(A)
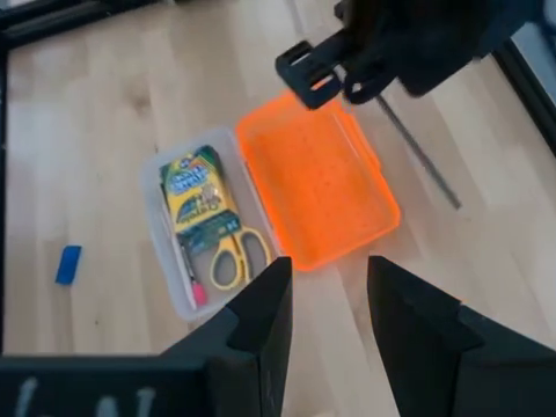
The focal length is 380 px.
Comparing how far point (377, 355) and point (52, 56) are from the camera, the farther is point (52, 56).
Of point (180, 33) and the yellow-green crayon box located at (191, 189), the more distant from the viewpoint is point (180, 33).
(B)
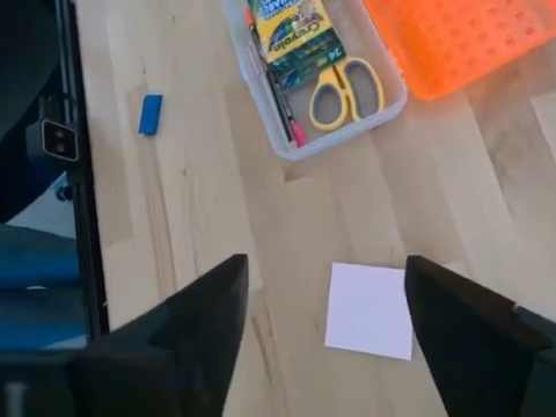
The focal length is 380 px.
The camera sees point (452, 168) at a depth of 33 centimetres.
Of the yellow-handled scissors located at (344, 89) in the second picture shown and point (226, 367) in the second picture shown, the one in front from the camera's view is point (226, 367) in the second picture shown.
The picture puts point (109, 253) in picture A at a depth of 49 centimetres.
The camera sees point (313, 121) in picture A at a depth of 49 centimetres.
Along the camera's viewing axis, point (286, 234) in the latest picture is 37 centimetres out.
